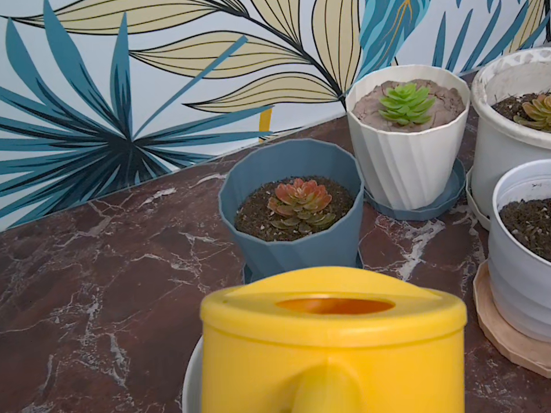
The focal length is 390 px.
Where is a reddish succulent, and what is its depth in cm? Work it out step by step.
Position in the image: (300, 199)
Edge pixels: (272, 212), (330, 200)
Size in pixels = sqrt((330 - 272)^2 + (212 - 200)^2) = 59 px
Real size ≈ 5.6 cm
Distance = focal length * real size / size in pixels = 390 * 5.6 / 59 = 37.0 cm
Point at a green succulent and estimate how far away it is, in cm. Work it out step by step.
Position in the image: (405, 100)
Edge pixels: (382, 97), (428, 110)
Size in pixels = sqrt((428 - 382)^2 + (110 - 97)^2) = 48 px
Real size ≈ 5.3 cm
Distance = focal length * real size / size in pixels = 390 * 5.3 / 48 = 43.1 cm
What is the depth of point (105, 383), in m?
0.392
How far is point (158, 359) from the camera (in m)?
0.402
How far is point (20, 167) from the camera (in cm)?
54.6
